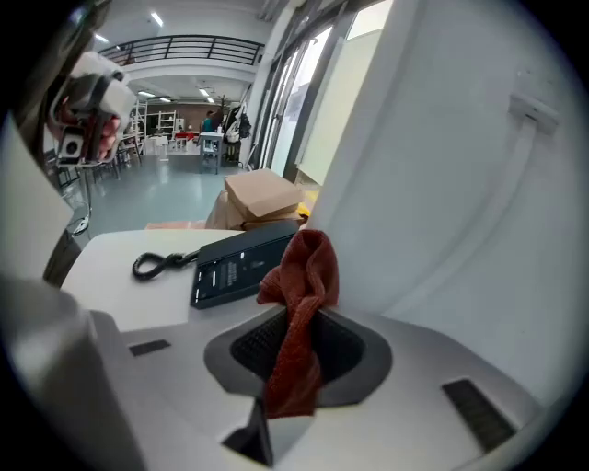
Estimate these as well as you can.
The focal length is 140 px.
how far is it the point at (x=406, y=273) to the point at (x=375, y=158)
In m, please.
About 0.243 m
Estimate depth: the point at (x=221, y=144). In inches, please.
About 80.6 in
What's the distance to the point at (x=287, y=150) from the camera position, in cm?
About 134.0 cm
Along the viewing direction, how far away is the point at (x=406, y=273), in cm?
About 21.4 cm
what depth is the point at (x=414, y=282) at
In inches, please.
About 7.8 in
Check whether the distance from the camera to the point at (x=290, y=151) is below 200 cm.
Yes
